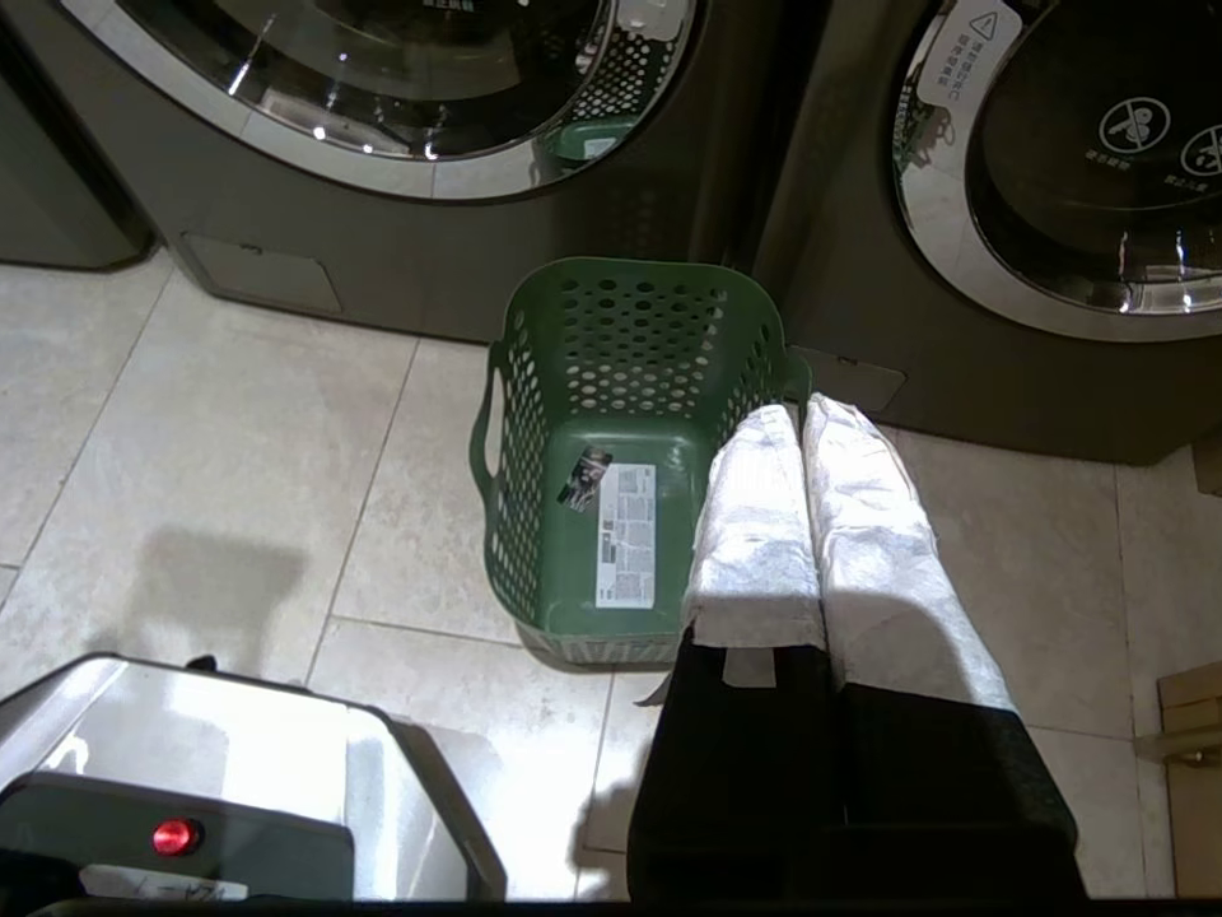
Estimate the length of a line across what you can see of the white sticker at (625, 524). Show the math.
Real span ≈ 19.0 cm
Edges: (624, 608), (627, 464)
Apparent span = √((627 - 624)² + (608 - 464)²) = 144 px
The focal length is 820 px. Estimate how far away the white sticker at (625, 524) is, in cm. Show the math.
Distance = focal length × real span / apparent span = 820 × 19.0 / 144 = 108.2 cm
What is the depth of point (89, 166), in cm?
95.6
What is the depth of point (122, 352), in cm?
104.1
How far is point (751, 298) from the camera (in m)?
0.858
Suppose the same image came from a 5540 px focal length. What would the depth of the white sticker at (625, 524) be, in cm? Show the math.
Distance = focal length × real span / apparent span = 5540 × 19.0 / 144 = 731.0 cm
